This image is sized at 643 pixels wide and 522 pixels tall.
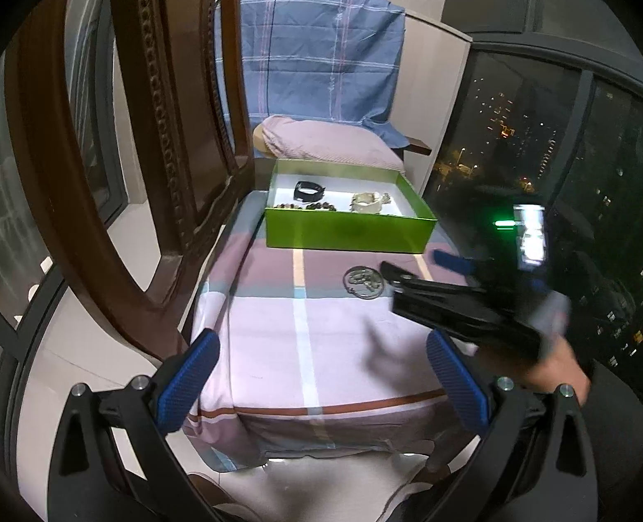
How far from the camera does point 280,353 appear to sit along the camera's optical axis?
26.8 cm

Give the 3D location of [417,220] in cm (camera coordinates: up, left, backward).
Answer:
(6.5, -15.2, -37.9)

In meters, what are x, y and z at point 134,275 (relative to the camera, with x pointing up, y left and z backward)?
(-0.058, 0.733, -0.797)

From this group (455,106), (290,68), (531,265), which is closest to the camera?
(531,265)

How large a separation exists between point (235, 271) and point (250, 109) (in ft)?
2.904

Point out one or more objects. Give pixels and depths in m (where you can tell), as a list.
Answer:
- pale bracelet (367,201)
- dark window (528,140)
- black band (308,190)
- green box (347,233): 0.387 m
- pink pillow (322,138): 0.620 m

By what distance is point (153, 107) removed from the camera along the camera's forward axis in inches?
5.81

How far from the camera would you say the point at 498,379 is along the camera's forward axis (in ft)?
0.214

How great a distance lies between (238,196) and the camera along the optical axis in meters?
0.386

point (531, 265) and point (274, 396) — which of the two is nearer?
point (531, 265)

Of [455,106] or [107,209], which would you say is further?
[455,106]

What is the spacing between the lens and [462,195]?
108.3 cm

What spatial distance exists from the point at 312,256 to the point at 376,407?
9.39 inches

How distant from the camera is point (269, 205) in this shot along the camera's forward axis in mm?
417

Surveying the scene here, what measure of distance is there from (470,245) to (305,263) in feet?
3.159

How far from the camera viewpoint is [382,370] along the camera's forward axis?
0.874 ft

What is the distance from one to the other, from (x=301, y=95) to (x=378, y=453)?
1334 millimetres

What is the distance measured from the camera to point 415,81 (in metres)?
0.950
